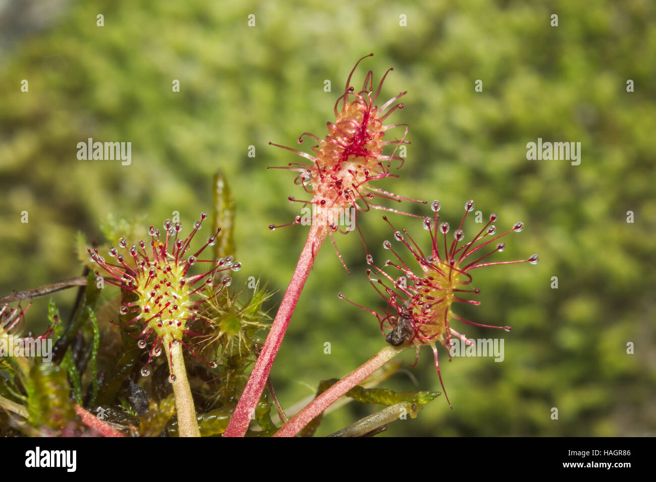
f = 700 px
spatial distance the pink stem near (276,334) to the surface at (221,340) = 0.6 inches
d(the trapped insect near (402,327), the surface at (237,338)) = 0.9 inches
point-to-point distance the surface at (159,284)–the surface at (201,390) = 1.0 inches
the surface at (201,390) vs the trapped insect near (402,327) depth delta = 0.8 inches
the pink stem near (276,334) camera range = 2.6 inches
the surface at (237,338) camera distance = 3.1 inches
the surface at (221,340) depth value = 3.1 inches
